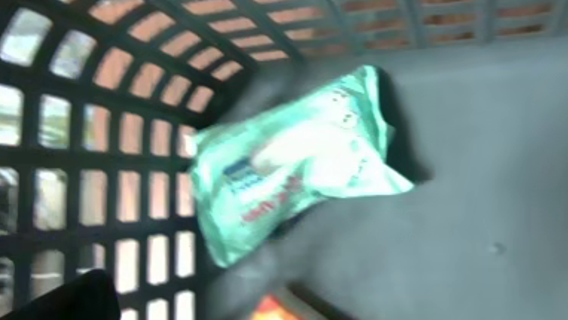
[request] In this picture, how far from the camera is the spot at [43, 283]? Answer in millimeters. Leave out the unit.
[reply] 221
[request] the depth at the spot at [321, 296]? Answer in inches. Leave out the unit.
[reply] 11.7
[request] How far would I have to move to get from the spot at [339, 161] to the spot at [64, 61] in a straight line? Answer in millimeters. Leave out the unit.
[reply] 139
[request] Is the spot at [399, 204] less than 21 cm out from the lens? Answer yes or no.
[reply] No.
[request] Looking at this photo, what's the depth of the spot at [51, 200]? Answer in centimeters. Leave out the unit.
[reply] 22.5
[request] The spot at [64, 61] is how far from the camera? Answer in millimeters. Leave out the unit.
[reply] 221
